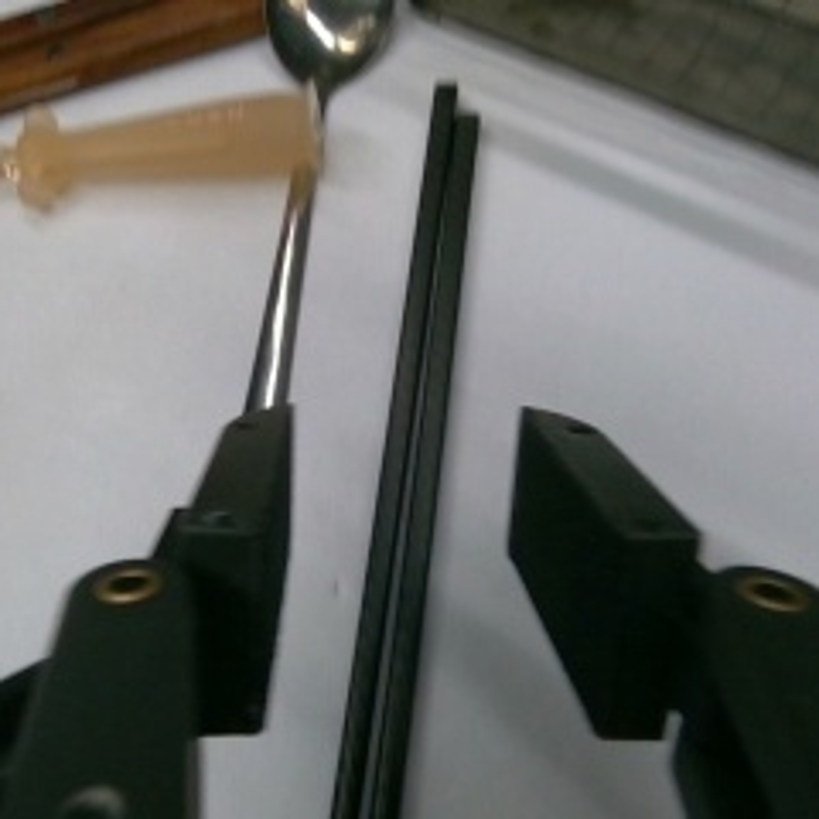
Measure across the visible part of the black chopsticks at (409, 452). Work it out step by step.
Real span ~ 1.1 cm
Edge pixels: (386, 449), (443, 457)
Span in pixels = sqrt((443 - 386)**2 + (457 - 449)**2) = 58 px
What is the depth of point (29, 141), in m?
0.187
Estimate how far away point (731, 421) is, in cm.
14.5
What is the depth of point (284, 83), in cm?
20.3
